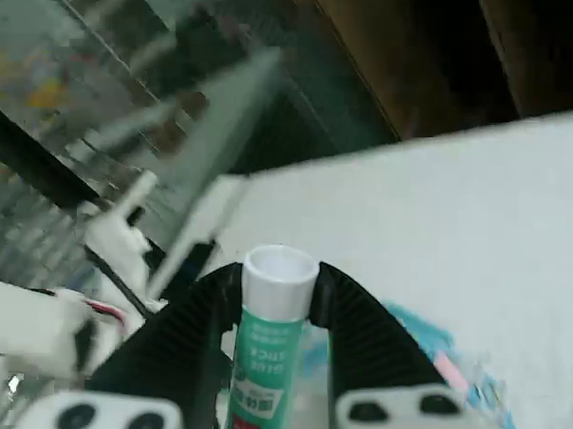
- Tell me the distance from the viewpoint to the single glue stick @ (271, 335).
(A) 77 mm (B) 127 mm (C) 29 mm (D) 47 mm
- (B)
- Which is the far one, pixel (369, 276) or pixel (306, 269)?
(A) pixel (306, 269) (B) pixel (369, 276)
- (B)
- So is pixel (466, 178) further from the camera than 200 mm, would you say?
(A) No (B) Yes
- (B)
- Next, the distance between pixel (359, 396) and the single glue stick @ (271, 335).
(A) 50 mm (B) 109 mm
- (A)
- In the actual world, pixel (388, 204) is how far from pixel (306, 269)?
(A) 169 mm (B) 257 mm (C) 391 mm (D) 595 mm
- (C)
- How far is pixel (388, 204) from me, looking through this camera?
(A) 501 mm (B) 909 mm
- (A)
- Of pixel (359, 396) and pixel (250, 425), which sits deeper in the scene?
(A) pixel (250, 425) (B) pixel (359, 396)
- (A)
